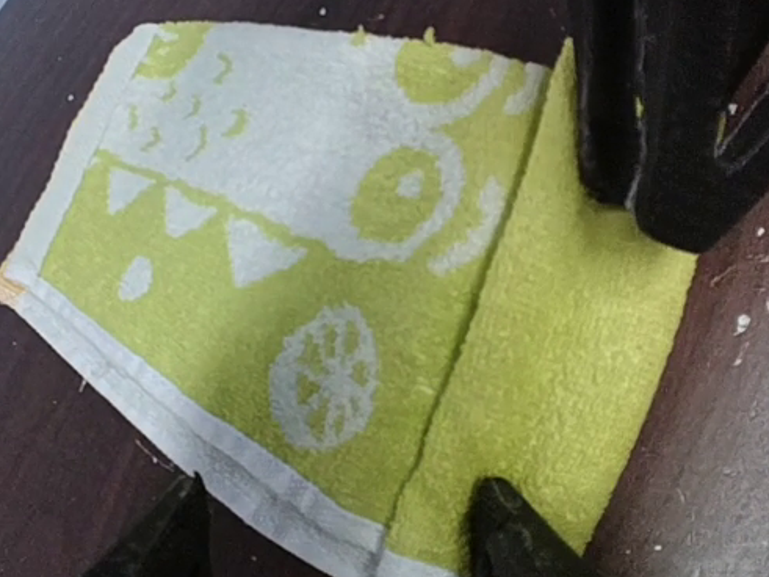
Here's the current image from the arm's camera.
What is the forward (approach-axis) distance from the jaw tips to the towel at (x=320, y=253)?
Still 53 millimetres.
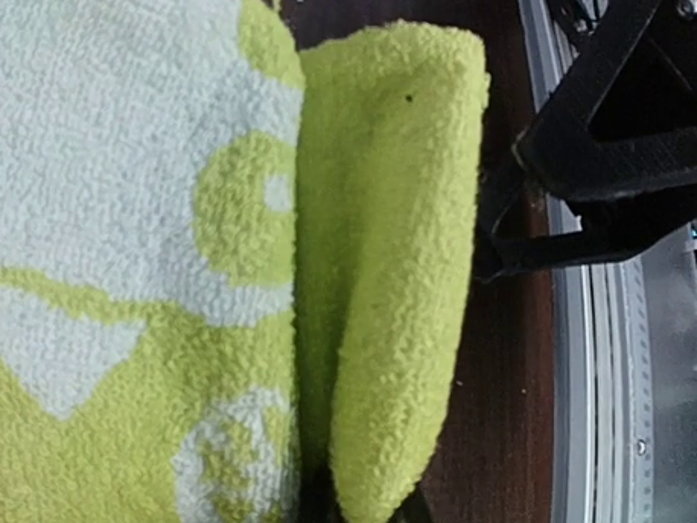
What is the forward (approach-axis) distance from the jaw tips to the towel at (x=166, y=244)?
Still 11 millimetres.
